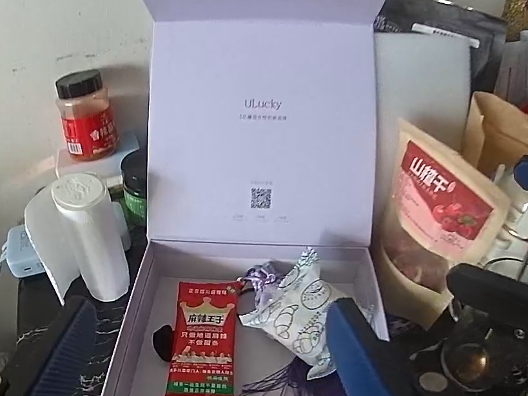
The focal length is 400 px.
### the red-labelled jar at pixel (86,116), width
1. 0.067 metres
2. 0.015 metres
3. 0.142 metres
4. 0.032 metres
1.

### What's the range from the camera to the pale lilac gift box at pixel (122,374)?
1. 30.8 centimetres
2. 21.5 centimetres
1.

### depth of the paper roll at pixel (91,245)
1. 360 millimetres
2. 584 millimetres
1.

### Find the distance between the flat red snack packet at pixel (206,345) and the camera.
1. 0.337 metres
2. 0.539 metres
1.

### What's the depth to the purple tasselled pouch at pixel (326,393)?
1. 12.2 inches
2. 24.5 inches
1.

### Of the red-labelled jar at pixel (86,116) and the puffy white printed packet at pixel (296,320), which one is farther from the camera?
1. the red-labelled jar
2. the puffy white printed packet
1.

